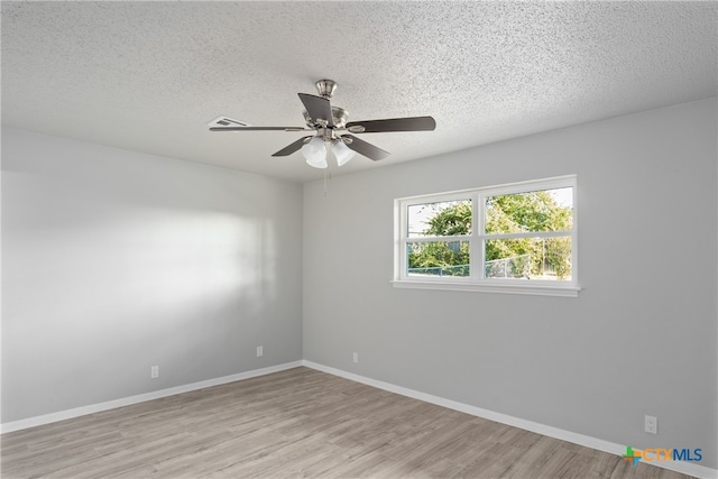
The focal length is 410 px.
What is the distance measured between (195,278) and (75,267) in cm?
114

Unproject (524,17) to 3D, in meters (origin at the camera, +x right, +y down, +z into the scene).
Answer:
(0.74, -1.00, 1.86)

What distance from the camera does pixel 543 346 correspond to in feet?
11.2

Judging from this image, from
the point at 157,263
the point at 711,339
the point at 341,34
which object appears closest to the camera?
the point at 341,34

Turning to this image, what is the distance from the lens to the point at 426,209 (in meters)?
4.47

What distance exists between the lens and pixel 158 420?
3627mm

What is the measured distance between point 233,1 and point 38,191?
9.62ft

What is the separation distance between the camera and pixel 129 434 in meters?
3.31

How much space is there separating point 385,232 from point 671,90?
2.82 m

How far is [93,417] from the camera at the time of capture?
3656 millimetres

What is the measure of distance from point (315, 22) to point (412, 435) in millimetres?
3032

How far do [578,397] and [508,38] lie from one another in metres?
2.69

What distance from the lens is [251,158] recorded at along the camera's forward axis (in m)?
4.39

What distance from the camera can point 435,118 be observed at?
3.15m

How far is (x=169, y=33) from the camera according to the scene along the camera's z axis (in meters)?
2.00

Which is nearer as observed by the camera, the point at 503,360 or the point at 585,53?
the point at 585,53

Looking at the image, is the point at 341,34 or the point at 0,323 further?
the point at 0,323

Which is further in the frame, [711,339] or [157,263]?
[157,263]

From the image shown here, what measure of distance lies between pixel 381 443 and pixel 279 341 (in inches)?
98.3

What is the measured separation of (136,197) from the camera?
13.6ft

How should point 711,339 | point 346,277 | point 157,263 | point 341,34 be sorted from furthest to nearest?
1. point 346,277
2. point 157,263
3. point 711,339
4. point 341,34

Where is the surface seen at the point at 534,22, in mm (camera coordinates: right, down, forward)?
(809, -998, 1901)

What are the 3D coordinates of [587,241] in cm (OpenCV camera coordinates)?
(178, 2, 322)
